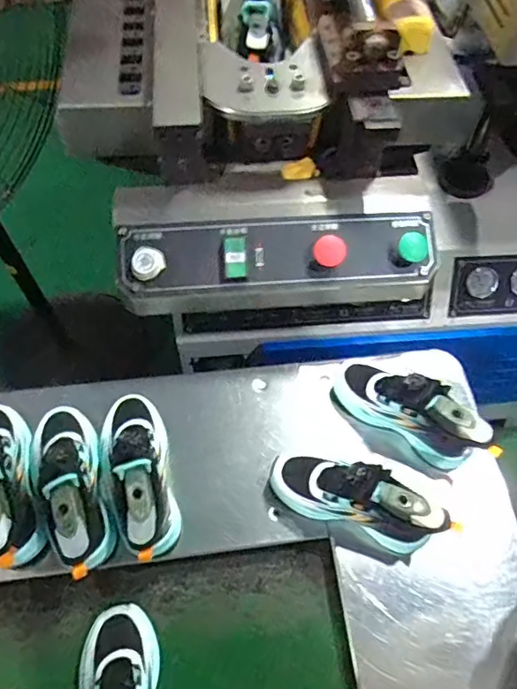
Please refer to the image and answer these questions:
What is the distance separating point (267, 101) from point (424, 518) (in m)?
0.522

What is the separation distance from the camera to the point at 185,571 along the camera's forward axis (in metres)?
0.655

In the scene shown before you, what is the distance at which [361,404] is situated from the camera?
2.302 ft

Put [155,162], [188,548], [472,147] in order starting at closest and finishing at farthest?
1. [188,548]
2. [155,162]
3. [472,147]

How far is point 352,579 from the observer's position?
25.11 inches

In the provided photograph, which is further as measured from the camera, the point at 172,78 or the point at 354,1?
the point at 172,78

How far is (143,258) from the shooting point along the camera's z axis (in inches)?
25.85

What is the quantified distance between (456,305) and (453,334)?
53 mm

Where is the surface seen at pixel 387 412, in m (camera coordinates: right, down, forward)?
(0.165, 0.086, 0.677)

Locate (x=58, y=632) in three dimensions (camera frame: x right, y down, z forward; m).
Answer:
(-0.228, 0.330, 0.632)

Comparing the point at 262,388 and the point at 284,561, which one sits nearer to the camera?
the point at 284,561

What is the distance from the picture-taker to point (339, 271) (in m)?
0.671

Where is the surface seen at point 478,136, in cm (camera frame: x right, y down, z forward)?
(35.4, -33.5, 82.6)

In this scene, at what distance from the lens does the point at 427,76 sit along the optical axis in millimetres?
704

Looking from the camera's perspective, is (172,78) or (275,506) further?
(172,78)

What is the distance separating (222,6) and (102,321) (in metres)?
0.915

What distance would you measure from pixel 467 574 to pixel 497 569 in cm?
3.6

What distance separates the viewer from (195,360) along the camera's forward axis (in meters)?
0.920

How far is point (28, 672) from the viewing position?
2.058 feet

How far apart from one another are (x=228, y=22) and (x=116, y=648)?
0.926 metres

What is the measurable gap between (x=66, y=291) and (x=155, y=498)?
1.029 meters

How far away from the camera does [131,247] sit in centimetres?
66.8

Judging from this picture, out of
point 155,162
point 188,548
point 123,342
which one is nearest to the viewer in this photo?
point 188,548
